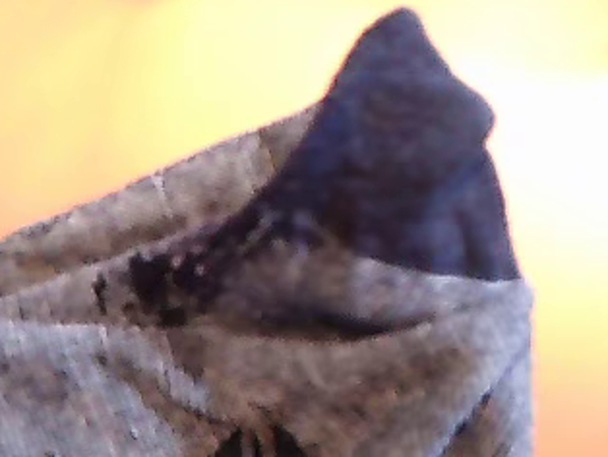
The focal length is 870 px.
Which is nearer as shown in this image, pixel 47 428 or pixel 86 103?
pixel 47 428

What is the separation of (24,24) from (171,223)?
0.049m

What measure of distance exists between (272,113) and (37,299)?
0.047 m

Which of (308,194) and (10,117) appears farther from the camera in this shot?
(10,117)

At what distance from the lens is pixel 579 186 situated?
13.0cm

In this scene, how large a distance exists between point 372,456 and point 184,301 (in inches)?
1.38

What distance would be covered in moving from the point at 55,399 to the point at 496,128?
3.01 inches

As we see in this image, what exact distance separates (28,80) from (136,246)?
0.135 ft

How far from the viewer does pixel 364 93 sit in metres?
0.128

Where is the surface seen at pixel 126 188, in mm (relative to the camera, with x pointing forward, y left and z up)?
(136, 28, 6)

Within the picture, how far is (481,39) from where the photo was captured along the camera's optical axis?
0.136m

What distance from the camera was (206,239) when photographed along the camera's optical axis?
0.424 feet

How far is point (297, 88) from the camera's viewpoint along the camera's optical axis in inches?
5.57

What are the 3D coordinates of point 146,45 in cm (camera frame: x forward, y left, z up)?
(14.8, 2.7, 3.1)

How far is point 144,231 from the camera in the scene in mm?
135

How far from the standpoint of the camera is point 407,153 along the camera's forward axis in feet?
0.413

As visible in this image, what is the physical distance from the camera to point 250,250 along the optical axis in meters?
0.127

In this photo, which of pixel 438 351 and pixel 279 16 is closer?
pixel 438 351

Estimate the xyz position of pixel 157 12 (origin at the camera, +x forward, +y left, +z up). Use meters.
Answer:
(0.148, 0.025, 0.036)

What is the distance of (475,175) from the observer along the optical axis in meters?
0.127
